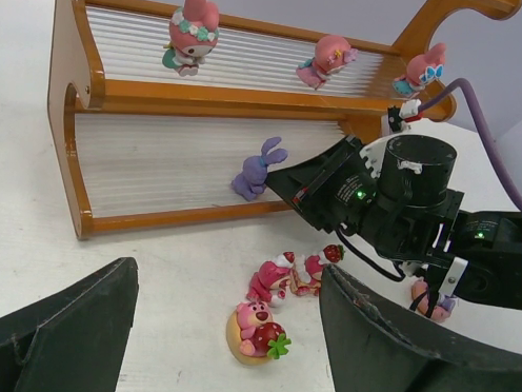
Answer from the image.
the strawberry at (333, 252) lateral offset from the gripper axis - 10.4 cm to the right
gripper advance to level with the strawberry at (333, 252) - 18.6 cm
forward reach from the fingertips to the pink-and-purple toy at (193, 27) - 25.6 cm
claw tip to the purple bunny toy at (248, 185) distance - 38.7 cm
the pink-and-purple toy at (193, 27) horizontal offset from tool tip - 3.8 cm to the left
